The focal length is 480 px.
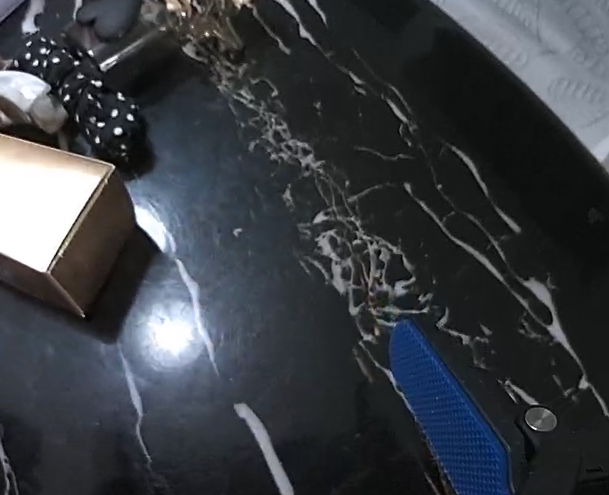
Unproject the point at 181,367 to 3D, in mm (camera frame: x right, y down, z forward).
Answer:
(-39, 41, 154)

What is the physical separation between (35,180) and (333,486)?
14.0 centimetres

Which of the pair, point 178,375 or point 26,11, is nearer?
point 178,375

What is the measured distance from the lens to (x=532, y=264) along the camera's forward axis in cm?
17.2

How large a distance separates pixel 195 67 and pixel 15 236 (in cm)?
12.6

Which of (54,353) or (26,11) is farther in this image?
(26,11)

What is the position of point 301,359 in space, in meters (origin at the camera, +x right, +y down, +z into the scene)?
(0.000, 0.037, 0.157)

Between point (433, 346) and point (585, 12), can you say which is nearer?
point (433, 346)

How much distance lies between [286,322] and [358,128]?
8.8 centimetres

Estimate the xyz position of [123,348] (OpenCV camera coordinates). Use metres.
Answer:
(-0.061, 0.036, 0.156)

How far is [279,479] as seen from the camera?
0.139 metres

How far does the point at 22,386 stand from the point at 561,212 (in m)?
0.219

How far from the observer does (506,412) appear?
8.2cm

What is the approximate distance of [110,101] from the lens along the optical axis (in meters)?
0.178

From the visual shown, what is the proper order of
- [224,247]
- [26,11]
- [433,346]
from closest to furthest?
1. [433,346]
2. [224,247]
3. [26,11]

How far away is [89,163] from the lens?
0.145m

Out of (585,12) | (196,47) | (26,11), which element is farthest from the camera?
(585,12)

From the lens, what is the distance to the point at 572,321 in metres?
0.162

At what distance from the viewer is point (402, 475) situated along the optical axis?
140mm

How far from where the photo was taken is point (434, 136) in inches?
7.78

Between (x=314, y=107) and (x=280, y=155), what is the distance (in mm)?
30

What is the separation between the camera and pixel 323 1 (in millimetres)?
239

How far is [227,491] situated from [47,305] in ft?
0.311
